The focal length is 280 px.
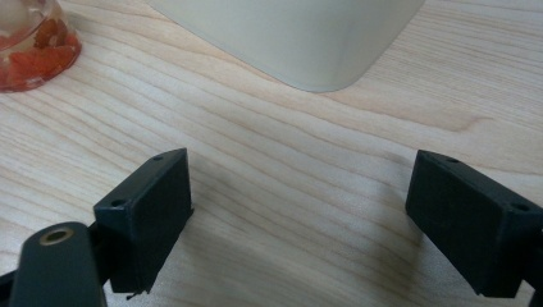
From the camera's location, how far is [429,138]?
0.116m

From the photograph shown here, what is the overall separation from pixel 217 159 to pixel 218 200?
1.7cm

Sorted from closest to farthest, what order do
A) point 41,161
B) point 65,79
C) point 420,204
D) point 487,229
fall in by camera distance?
point 487,229 → point 420,204 → point 41,161 → point 65,79

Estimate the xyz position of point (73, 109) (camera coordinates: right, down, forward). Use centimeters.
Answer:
(-8.9, -2.0, 12.4)

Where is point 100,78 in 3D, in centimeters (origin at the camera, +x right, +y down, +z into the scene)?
(-8.2, -3.6, 13.3)

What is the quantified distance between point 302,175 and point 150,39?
0.357 ft

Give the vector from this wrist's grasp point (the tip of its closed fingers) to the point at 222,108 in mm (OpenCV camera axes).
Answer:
(-31, -29, 12)

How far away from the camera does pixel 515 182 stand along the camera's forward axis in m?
0.107

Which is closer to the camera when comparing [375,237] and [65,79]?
[375,237]

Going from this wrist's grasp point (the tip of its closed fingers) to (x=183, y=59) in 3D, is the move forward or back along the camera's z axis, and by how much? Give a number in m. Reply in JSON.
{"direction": "forward", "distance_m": 0.026}

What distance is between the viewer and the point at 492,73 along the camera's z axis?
133mm

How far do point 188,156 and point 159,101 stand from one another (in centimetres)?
3.3

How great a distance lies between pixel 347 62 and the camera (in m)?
0.113

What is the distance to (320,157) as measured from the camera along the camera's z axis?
0.112 metres

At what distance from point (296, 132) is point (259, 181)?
2.7cm

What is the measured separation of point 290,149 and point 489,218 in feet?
0.225

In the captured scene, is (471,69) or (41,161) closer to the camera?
(41,161)

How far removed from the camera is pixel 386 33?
0.126 meters

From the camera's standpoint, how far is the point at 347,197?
104 mm

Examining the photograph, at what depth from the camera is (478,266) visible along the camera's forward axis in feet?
0.213

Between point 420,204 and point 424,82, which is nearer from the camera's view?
point 420,204

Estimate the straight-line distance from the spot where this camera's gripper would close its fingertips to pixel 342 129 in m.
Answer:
0.029

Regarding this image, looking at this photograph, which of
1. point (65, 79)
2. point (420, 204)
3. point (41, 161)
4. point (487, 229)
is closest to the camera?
point (487, 229)

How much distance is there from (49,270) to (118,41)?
131 millimetres

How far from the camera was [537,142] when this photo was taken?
11.5 centimetres

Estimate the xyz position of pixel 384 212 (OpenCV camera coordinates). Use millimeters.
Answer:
(42, 22, 102)

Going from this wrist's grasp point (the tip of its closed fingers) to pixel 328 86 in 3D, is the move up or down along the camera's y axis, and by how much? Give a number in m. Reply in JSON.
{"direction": "up", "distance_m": 0.039}
